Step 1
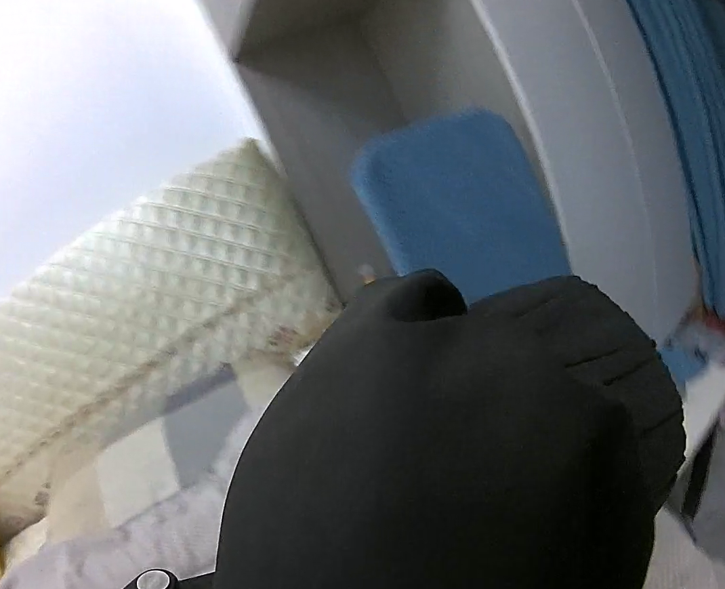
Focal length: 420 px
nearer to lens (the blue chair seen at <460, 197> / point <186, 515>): point <186, 515>
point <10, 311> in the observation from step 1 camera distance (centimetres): 76.2
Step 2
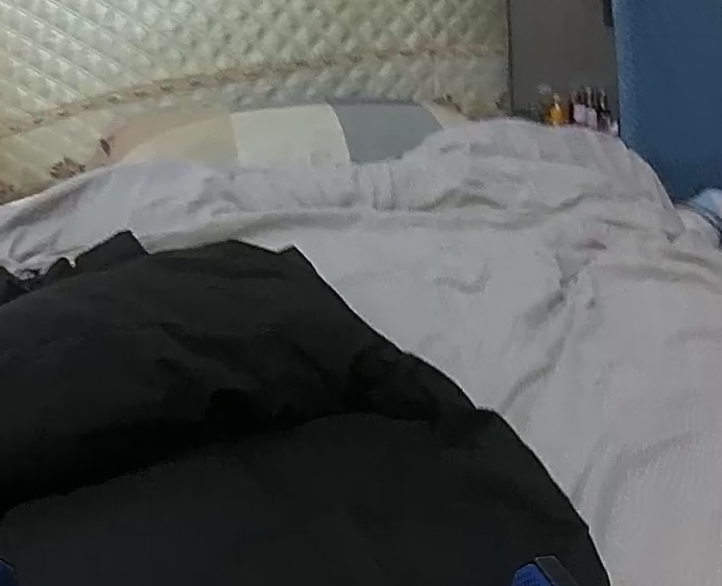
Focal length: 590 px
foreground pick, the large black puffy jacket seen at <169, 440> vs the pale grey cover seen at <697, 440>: large black puffy jacket
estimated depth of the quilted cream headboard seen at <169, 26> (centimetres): 104.5
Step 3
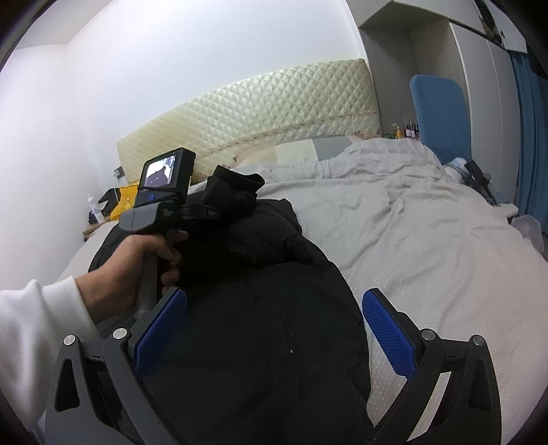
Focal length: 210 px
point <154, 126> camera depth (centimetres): 107.7
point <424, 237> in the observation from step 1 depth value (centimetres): 66.8
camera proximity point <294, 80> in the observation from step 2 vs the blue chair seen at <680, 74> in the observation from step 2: blue chair seen at <680, 74> in the observation from step 2
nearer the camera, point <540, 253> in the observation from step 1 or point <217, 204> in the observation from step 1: point <540, 253> in the observation from step 1
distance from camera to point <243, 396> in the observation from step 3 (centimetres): 15.1
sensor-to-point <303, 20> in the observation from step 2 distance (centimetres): 109.4
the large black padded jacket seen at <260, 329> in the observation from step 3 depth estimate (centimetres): 23.4
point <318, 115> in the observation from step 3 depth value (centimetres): 101.1
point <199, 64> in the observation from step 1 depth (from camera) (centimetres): 94.3
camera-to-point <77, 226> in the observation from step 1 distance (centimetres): 86.7
